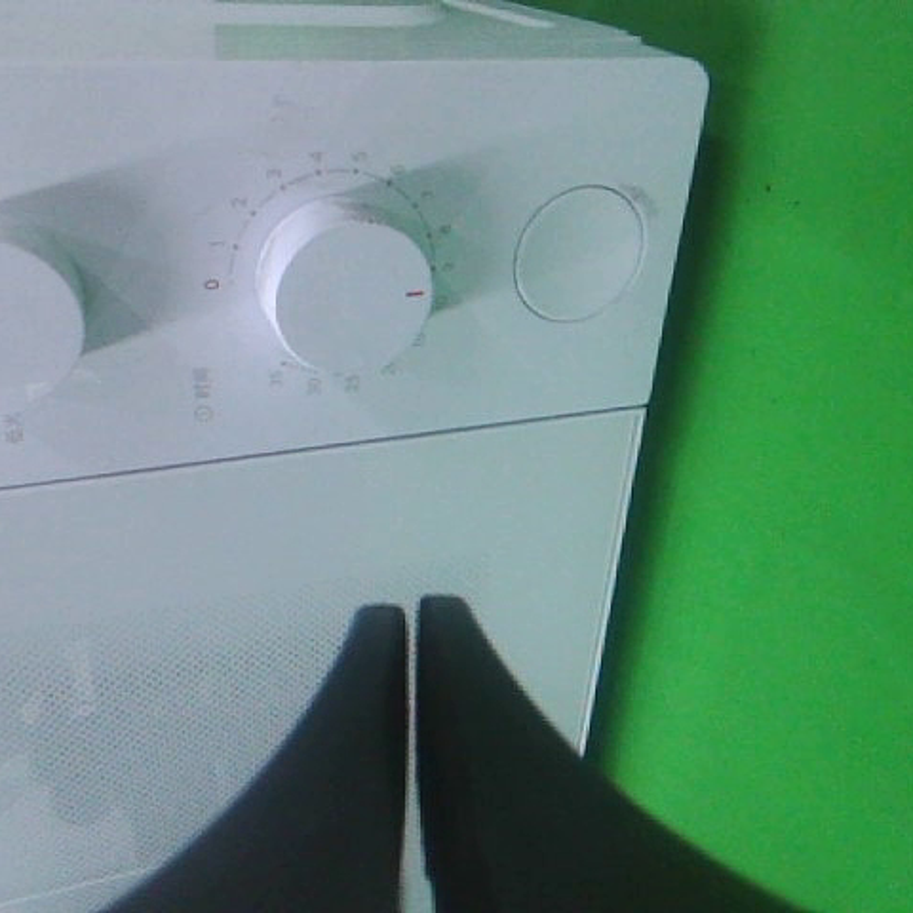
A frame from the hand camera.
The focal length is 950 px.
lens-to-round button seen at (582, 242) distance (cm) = 22.9
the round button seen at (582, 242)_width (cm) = 3.4
